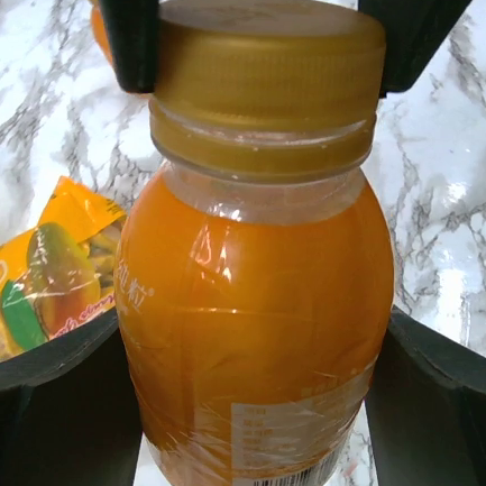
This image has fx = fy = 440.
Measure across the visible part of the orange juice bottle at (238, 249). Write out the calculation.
Actual size ≈ 5.5 cm
Endpoints: (119, 249), (390, 249)
Apparent size = 390 − 119 = 271 px
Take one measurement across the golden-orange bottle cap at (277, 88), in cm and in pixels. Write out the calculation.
Actual size ≈ 3.4 cm
Endpoints: (157, 76), (377, 98)
Apparent size = √((377 − 157)² + (98 − 76)²) = 221 px
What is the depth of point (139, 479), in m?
0.311
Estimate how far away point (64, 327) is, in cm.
28.0
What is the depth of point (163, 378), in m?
0.087
